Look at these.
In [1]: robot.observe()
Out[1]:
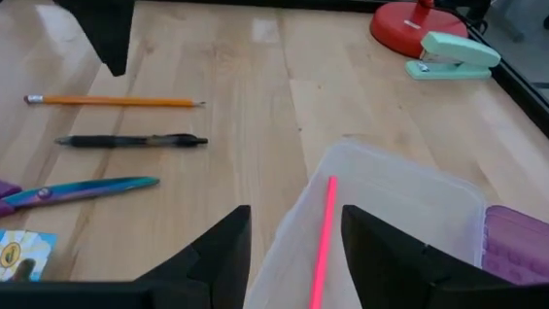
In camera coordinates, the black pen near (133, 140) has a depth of 11.8 inches.
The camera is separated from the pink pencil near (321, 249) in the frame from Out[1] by 9.8 inches.
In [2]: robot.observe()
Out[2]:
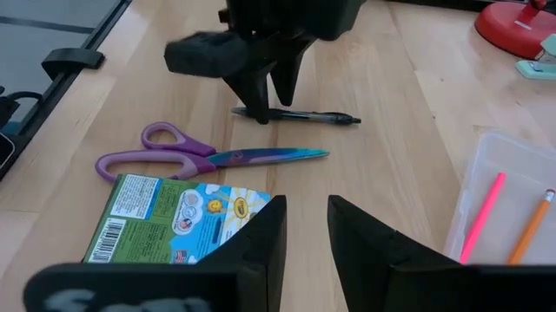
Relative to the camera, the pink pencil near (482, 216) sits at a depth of 10.1 inches.
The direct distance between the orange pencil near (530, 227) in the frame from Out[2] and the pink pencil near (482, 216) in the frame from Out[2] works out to 1.7 inches.
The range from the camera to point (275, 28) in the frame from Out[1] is 19.4 inches.
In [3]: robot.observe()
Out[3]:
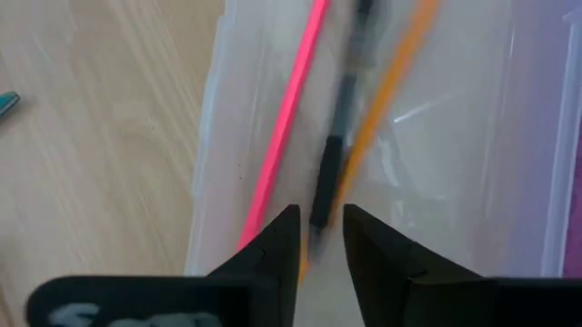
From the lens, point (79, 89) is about 6.3 inches away.
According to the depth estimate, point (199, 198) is 5.9 inches from the camera.
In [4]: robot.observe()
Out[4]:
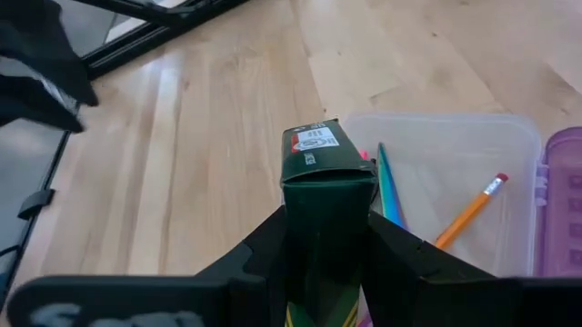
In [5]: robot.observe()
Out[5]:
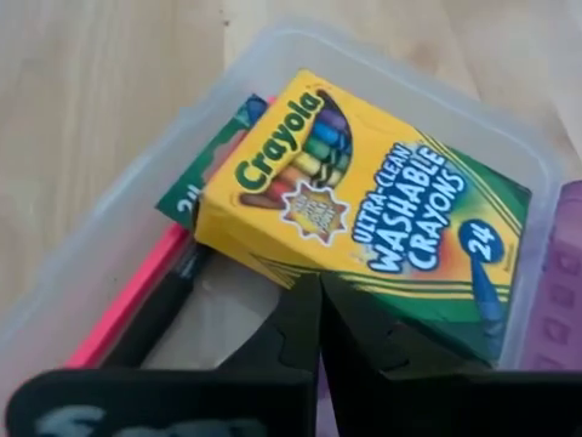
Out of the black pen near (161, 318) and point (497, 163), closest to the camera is the black pen near (161, 318).
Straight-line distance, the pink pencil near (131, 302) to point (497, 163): 7.2 inches.
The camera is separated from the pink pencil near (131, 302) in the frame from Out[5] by 5.1 inches.
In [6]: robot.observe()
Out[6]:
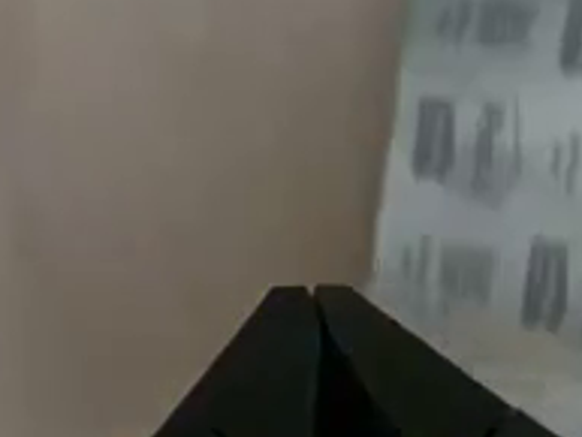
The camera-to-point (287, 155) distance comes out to 5.0 inches.
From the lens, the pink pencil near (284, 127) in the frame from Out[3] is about 5.7 inches away.
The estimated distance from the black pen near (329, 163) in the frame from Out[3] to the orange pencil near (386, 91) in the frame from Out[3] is 1.8 inches.
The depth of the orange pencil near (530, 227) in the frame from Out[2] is 10.1 inches.
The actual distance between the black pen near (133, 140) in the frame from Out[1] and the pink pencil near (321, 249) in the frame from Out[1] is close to 7.9 inches.
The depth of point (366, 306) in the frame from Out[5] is 3.3 inches.
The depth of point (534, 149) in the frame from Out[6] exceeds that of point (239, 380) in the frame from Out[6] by 1.5 inches.
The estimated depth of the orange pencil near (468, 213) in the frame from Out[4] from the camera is 7.7 inches.
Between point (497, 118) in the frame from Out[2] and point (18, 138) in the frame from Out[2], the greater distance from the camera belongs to point (497, 118) in the frame from Out[2].
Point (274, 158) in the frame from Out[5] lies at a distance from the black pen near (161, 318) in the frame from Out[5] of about 2.5 inches.
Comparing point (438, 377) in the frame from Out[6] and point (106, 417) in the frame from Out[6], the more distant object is point (106, 417) in the frame from Out[6].
